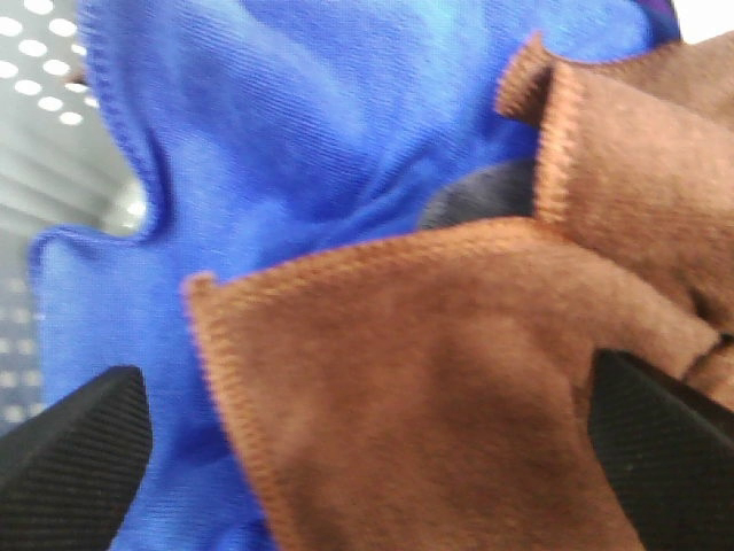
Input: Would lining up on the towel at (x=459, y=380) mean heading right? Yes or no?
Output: yes
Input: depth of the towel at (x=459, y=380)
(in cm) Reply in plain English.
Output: The towel at (x=459, y=380) lies at roughly 12.3 centimeters from the camera.
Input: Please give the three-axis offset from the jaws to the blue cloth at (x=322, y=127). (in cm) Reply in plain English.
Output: Relative to the jaws and in their own frame, the blue cloth at (x=322, y=127) is 1.1 centimeters left, 4.7 centimeters up and 6.9 centimeters forward.
